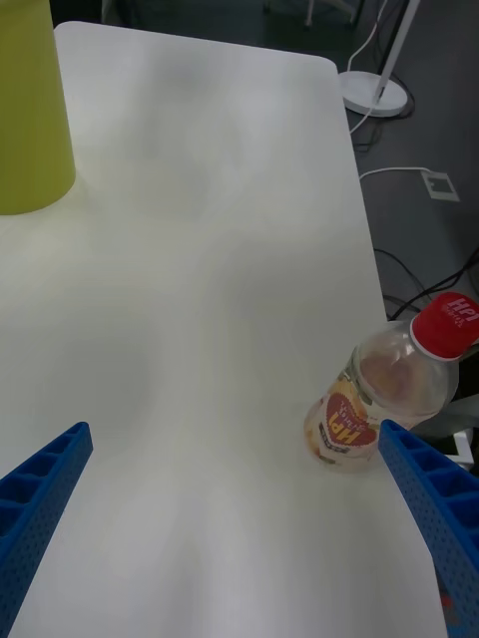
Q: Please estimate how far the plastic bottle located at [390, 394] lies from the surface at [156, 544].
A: 0.224 metres
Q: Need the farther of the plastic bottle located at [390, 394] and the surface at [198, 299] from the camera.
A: Probably the surface at [198, 299].
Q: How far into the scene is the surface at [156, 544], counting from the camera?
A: About 0.317 metres.
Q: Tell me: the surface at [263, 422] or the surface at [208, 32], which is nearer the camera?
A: The surface at [263, 422], it seems.
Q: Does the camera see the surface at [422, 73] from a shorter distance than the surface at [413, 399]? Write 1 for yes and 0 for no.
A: 0
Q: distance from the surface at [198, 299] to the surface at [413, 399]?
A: Straight line: 0.279 metres.
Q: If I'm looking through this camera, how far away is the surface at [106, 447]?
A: Roughly 0.356 metres from the viewpoint.
